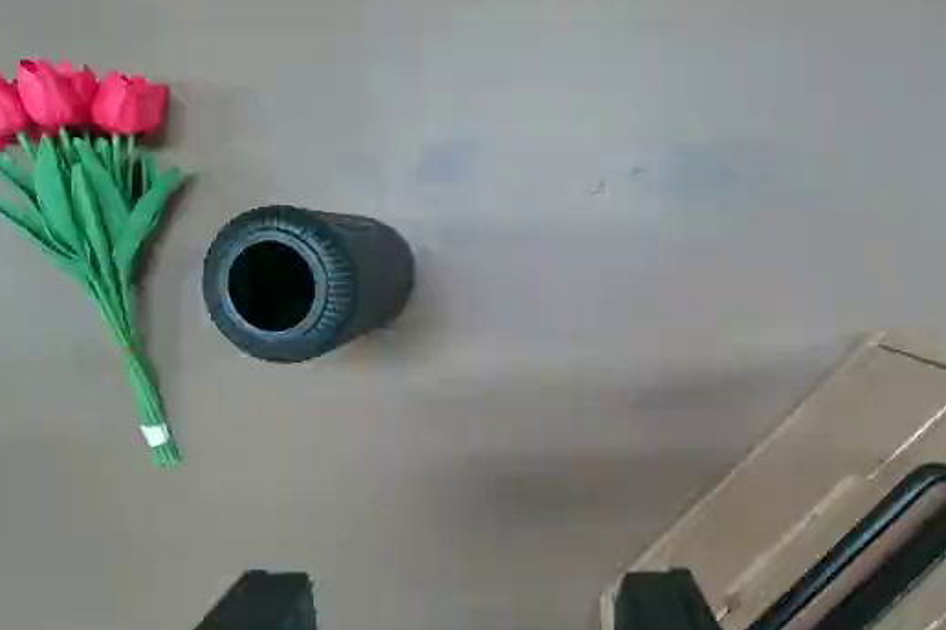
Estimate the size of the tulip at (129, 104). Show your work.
True span ≈ 4.5 cm
Edge pixels: (120, 133), (139, 77)
Span in the image = √((139 - 120)² + (133 - 77)²) = 59 px
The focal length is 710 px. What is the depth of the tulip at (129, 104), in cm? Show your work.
Depth = focal length · true span / span in the image = 710 · 4.5 / 59 = 54.2 cm
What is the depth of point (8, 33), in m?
0.590
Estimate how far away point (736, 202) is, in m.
0.583
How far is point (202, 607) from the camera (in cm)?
66.9
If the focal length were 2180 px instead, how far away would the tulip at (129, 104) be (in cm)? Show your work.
Depth = focal length · true span / span in the image = 2180 · 4.5 / 59 = 166.3 cm
